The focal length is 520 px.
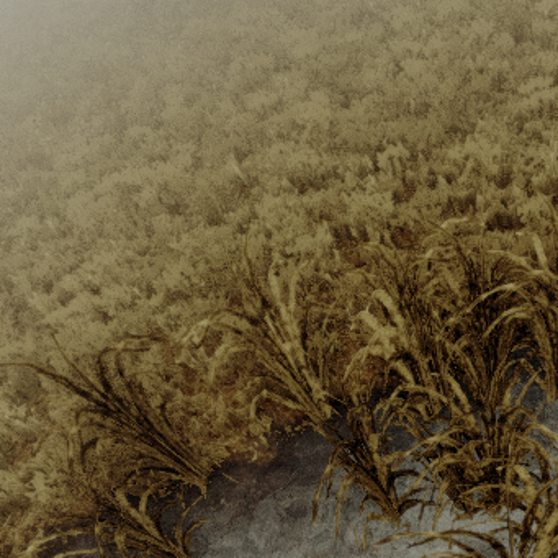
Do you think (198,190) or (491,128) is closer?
(491,128)

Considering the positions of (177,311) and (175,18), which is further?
(175,18)

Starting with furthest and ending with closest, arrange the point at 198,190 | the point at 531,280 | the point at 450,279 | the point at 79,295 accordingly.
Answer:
the point at 198,190
the point at 79,295
the point at 450,279
the point at 531,280

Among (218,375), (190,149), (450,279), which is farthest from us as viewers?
(190,149)

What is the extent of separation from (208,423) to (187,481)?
64 centimetres

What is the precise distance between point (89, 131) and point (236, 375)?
27.8 ft

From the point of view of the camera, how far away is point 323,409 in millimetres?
4399

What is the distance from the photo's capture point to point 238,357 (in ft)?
16.9

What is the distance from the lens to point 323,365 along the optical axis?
440 centimetres

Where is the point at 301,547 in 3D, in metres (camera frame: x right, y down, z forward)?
(0.19, 2.09, 3.95)

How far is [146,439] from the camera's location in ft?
13.5

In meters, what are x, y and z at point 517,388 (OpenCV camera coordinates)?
(2.03, 0.93, 4.13)

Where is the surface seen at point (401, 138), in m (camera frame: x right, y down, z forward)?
(1.72, -1.92, 7.17)

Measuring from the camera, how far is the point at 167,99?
10.6 metres

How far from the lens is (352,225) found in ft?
20.0

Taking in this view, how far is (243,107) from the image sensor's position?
9.84 meters

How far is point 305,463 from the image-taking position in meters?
4.44

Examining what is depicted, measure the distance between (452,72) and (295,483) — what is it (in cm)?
633

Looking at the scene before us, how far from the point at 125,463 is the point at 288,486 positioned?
4.29 ft

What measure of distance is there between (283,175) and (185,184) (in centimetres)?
160

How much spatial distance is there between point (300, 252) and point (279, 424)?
2.14 metres

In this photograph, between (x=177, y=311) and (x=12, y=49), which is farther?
(x=12, y=49)

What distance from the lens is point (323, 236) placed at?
591 centimetres
